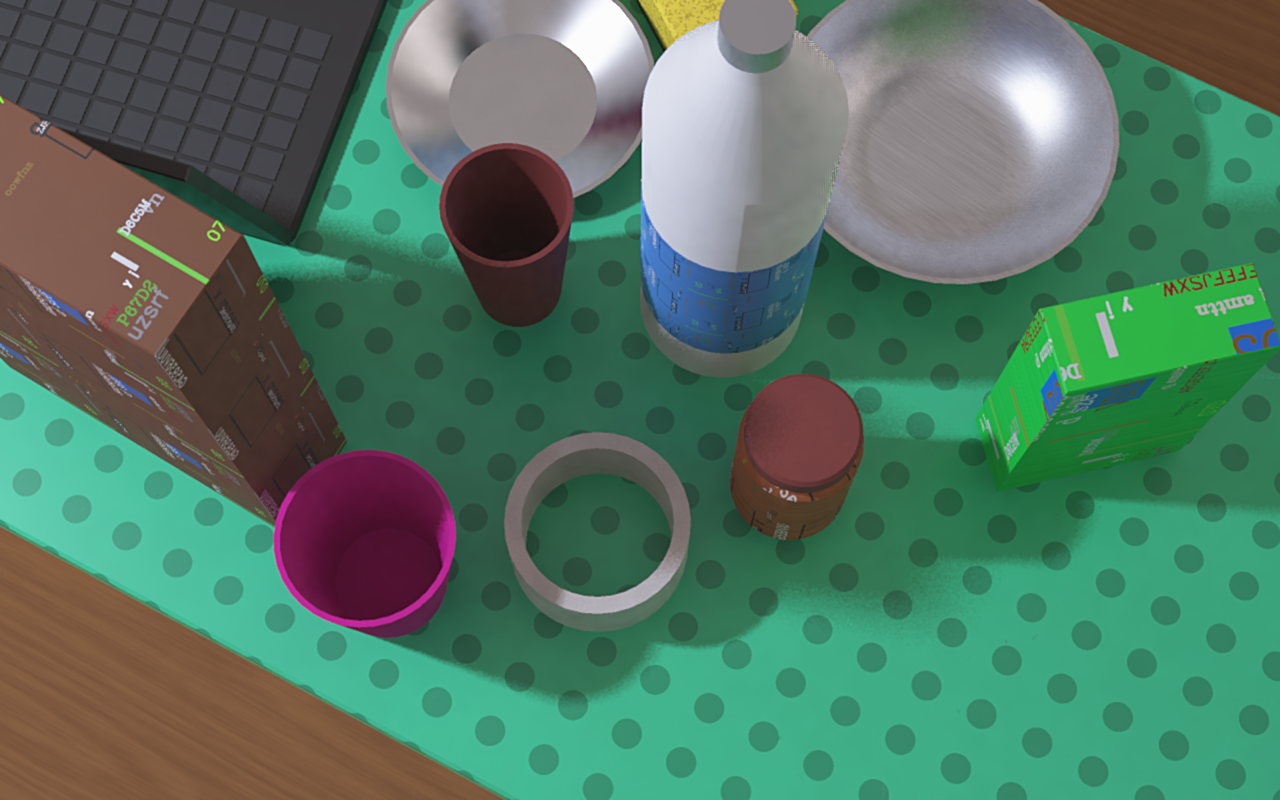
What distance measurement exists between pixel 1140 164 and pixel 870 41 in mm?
165

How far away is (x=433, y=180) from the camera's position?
103.6cm

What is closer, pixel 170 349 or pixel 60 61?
pixel 170 349

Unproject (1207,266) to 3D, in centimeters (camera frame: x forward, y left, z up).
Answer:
(104.9, -30.9, 7.3)

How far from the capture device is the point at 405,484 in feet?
3.08

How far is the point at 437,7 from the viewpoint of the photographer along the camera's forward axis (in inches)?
42.14

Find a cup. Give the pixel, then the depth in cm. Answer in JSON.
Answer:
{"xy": [510, 225], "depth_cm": 101.9}

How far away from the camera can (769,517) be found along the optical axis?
96.2 cm

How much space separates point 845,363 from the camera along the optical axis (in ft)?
3.38

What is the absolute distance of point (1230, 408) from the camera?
1025 mm

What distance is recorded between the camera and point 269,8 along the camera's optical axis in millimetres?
1080

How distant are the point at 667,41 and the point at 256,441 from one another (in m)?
0.34

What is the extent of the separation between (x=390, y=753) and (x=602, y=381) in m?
0.95

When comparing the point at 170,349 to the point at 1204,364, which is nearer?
the point at 170,349

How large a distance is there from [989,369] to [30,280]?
1.686 feet

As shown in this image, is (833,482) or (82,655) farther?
(82,655)

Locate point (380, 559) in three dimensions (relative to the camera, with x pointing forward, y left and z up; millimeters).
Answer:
(994, 134, -82)

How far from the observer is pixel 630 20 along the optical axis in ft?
3.50
